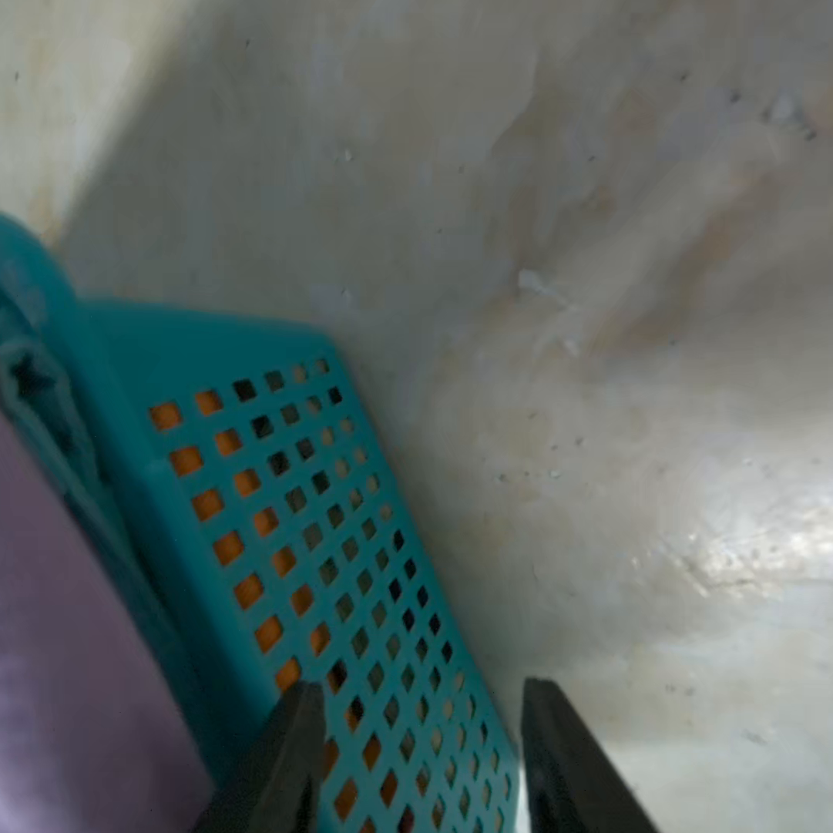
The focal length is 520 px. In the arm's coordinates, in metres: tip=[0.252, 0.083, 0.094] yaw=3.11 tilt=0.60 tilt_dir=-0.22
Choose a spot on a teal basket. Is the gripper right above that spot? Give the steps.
Teal basket: pixel (248, 478)
Spot straight below the gripper: (566, 507)
Error right in the picture: about -0.063 m
Error up in the picture: about 0.020 m
Picture right, in the arm's axes = (cos(yaw), sin(yaw)) = (cos(3.11), sin(3.11)) = (-1.000, 0.032)
Picture up, in the arm's axes = (-sin(yaw), cos(yaw)) = (-0.032, -1.000)
Move = error right * picture right + error up * picture up = -0.063 * (-1.000, 0.032) + 0.020 * (-0.032, -1.000) = (0.062, -0.022) m
New position = tip + move = (0.252, 0.083) + (0.062, -0.022) = (0.314, 0.061) m
Length of the move = sqrt(0.062^2 + (-0.022)^2) = 0.066 m
Lined up (within 0.02 m)? 0.066 >= 0.02, so no
